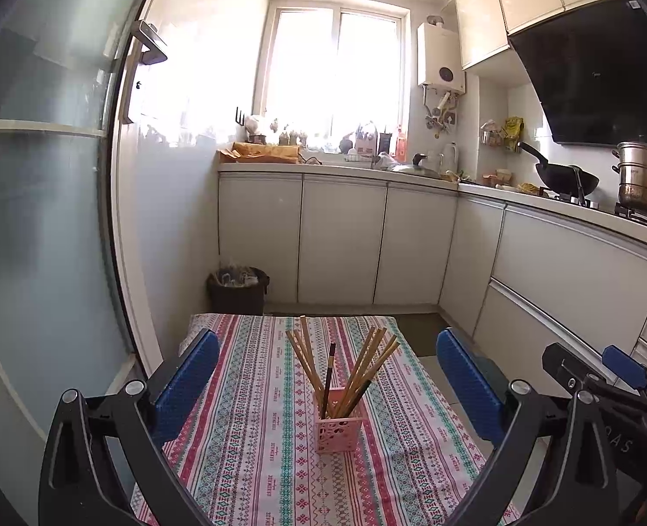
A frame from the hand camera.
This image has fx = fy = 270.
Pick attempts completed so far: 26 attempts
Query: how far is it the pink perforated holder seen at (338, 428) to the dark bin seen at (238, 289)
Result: 80.7 centimetres
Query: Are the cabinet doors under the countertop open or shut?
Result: They are shut.
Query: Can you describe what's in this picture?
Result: Two gripper arms with blue pads reach toward a pink holder of sticks on a patterned cloth in a kitchen with white cabinets, a wok and a bright window.
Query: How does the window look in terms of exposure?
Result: Overexposed and bright white.
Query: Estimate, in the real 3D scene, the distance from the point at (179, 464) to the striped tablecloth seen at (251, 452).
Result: 13.3 centimetres
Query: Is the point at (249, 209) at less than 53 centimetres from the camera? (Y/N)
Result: N
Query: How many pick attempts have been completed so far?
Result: 26 pick attempts have been completed so far.
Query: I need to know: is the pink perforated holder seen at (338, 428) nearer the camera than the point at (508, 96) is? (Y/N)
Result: Y
